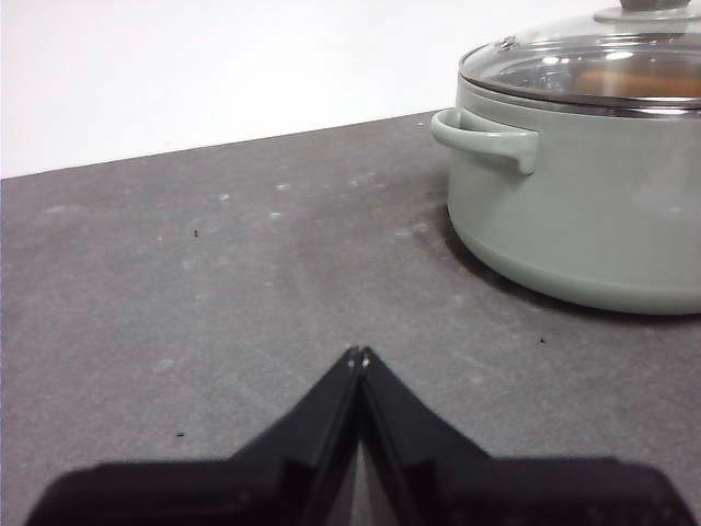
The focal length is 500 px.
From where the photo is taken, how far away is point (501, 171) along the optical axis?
11.89 inches

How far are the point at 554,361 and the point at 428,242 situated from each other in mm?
161

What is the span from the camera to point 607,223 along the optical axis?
27.6cm

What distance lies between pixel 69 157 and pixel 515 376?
2.157 feet

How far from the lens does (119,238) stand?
1.580 ft

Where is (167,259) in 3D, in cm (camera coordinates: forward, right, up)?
(43.9, -16.8, 0.4)

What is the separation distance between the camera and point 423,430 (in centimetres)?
8.7

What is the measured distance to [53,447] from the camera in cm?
27.2

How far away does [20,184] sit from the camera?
64.0 centimetres

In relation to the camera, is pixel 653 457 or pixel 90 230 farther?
pixel 90 230

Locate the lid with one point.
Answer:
(593,59)

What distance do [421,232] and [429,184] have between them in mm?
108

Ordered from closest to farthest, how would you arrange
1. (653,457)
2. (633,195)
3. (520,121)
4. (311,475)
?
(311,475) < (653,457) < (633,195) < (520,121)

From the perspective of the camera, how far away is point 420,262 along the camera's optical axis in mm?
401

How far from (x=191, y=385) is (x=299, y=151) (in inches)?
16.51

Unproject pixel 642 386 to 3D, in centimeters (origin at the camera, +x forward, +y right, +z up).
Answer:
(27.4, 15.5, -6.7)

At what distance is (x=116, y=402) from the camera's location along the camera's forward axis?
296 millimetres

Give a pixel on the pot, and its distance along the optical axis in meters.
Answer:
(581, 208), 0.280 meters

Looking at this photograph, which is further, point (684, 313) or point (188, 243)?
point (188, 243)
